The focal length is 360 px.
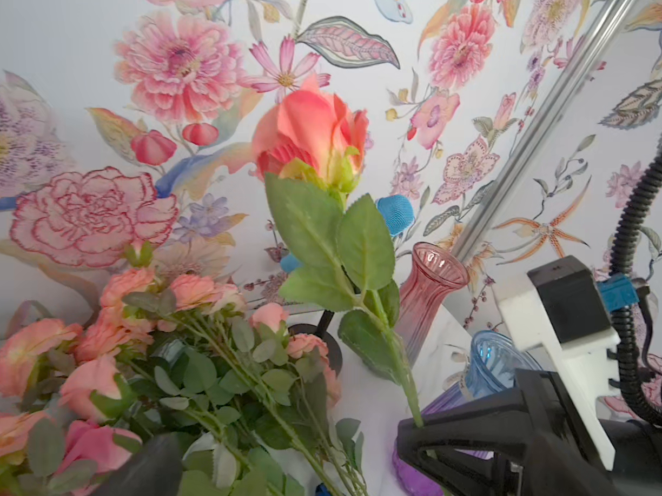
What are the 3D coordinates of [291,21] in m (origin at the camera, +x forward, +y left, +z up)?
(0.413, 0.042, 0.237)

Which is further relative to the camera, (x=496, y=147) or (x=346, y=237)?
(x=496, y=147)

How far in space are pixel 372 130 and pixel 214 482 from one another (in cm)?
46.2

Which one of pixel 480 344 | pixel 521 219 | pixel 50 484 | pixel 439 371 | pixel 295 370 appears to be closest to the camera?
pixel 50 484

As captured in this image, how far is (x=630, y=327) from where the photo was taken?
16.8cm

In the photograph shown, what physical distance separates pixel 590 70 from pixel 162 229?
2.694 feet

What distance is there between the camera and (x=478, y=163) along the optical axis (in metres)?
0.75

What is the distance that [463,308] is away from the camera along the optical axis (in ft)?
3.03

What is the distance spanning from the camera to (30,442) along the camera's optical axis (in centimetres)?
26.9

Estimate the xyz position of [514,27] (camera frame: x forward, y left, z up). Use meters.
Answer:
(0.575, -0.301, 0.336)

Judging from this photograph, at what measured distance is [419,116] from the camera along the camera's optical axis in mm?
588

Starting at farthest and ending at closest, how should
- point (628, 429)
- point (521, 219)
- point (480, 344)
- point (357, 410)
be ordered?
point (521, 219)
point (357, 410)
point (480, 344)
point (628, 429)

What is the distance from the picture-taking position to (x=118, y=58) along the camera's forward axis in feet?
1.19

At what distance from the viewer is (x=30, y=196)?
39.6cm

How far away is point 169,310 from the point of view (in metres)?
0.41

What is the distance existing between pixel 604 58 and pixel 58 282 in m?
0.96

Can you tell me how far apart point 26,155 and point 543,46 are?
0.77 m

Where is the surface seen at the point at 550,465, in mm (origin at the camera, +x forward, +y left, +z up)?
(81, -52, -48)

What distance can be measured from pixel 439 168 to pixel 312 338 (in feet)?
1.29

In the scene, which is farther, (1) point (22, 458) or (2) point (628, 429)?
(1) point (22, 458)

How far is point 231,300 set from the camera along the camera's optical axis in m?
0.50

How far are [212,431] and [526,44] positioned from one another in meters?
0.72

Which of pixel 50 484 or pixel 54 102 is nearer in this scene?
pixel 50 484
